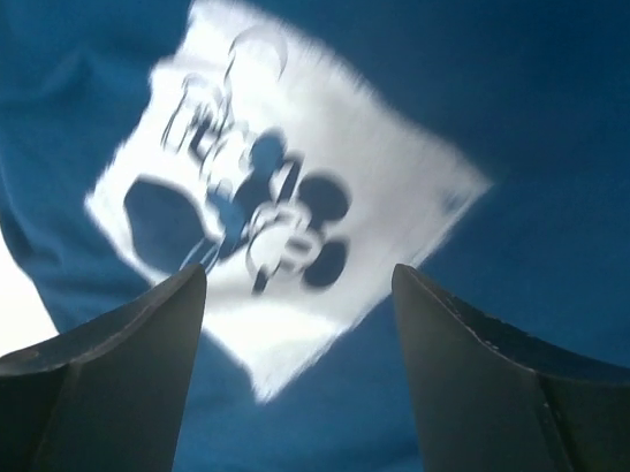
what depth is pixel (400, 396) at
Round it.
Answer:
approx. 0.22 m
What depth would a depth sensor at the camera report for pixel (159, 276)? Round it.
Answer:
approx. 0.28 m
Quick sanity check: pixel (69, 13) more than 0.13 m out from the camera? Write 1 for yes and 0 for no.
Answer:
1
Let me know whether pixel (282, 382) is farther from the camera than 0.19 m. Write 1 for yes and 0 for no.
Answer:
1
